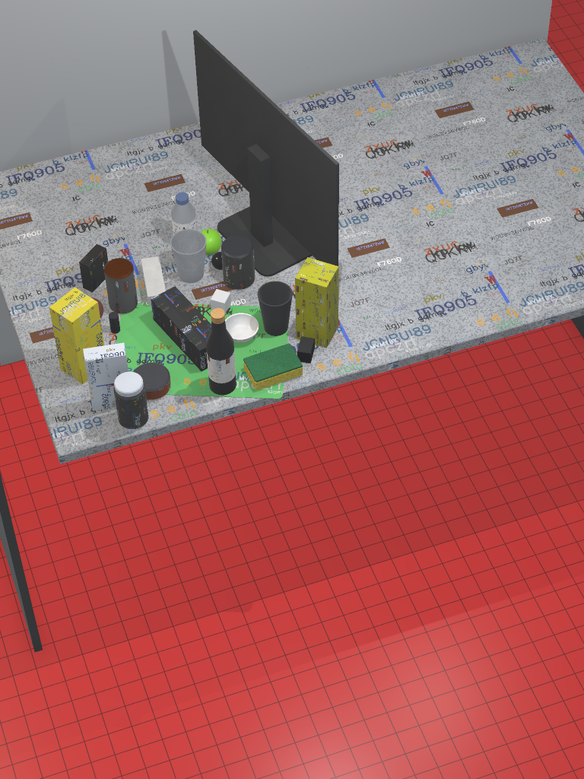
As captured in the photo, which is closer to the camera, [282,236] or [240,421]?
[282,236]

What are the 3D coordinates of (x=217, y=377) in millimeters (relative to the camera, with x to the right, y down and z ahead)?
(-162, -26, 3686)

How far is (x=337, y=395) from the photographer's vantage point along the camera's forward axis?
4.628 m

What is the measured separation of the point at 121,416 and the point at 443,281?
0.838m

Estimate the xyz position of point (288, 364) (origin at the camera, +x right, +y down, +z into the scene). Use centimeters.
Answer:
(-0.8, -5.6, 373.8)

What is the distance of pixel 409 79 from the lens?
4414 millimetres

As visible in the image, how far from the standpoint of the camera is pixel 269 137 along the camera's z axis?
377.2 centimetres

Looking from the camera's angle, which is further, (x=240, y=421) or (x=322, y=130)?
(x=240, y=421)

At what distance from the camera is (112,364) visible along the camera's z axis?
3603 millimetres

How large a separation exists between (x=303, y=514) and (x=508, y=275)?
2.829 ft

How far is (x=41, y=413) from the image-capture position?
460.3 cm

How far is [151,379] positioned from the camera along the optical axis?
3.715 m

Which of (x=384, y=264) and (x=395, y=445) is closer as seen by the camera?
(x=384, y=264)

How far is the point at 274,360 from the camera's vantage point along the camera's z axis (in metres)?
3.746

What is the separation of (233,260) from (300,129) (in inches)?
14.90

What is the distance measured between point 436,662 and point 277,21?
1.605m

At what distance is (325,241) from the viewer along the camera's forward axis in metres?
3.773
